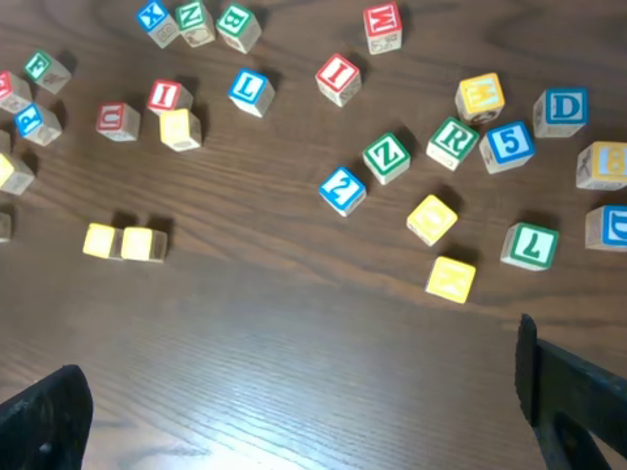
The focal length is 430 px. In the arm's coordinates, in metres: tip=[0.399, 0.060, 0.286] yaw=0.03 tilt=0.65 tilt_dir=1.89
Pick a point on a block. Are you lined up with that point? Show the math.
Block: pixel (617, 223)
Where the gripper would land if lowered straight down: (362, 334)
Offset right in the picture ≈ 0.195 m
Offset up in the picture ≈ 0.085 m
Picture right, in the arm's axes = (cos(yaw), sin(yaw)) = (cos(0.03), sin(0.03)) = (1.000, 0.030)
Picture up, in the arm's axes = (-sin(yaw), cos(yaw)) = (-0.030, 1.000)
Move = offset right × picture right + offset up × picture up = 0.195 × (1.000, 0.030) + 0.085 × (-0.030, 1.000) = (0.192, 0.091) m
New position = tip + move = (0.399, 0.060) + (0.192, 0.091) = (0.591, 0.151) m
Distance to move = √(0.192² + 0.091²) = 0.212 m
Lined up (within 0.02 m)? 0.212 ≥ 0.02, so no
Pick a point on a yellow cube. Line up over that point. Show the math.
Yellow cube: pixel (452, 274)
Where the gripper would land if lowered straight down: (362, 334)
Offset right in the picture ≈ 0.075 m
Offset up in the picture ≈ 0.050 m
Picture right, in the arm's axes = (cos(yaw), sin(yaw)) = (cos(0.03), sin(0.03)) = (1.000, 0.030)
Picture up, in the arm's axes = (-sin(yaw), cos(yaw)) = (-0.030, 1.000)
Move = offset right × picture right + offset up × picture up = 0.075 × (1.000, 0.030) + 0.050 × (-0.030, 1.000) = (0.073, 0.052) m
New position = tip + move = (0.399, 0.060) + (0.073, 0.052) = (0.472, 0.112) m
Distance to move = √(0.073² + 0.052²) = 0.090 m
Lined up to begin with (within 0.02 m)? 0.090 ≥ 0.02, so no
